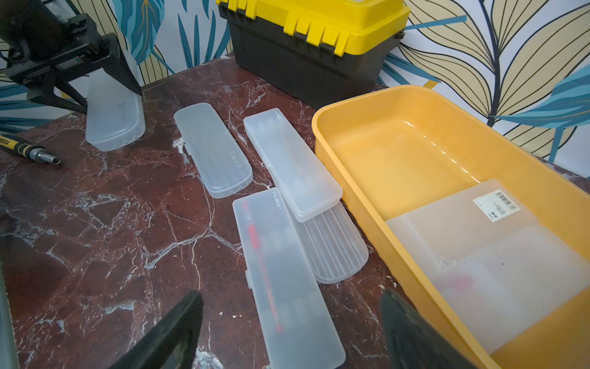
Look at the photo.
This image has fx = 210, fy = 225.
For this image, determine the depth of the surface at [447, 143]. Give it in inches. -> It's about 14.1 in away.
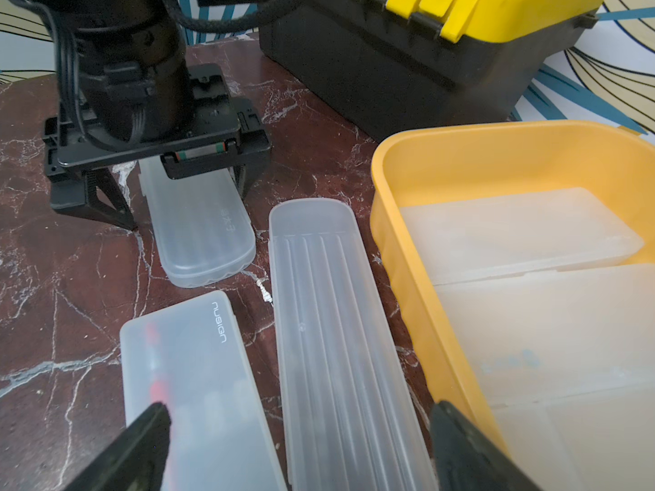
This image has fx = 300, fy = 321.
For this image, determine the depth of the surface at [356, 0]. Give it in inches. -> It's about 10.7 in away.
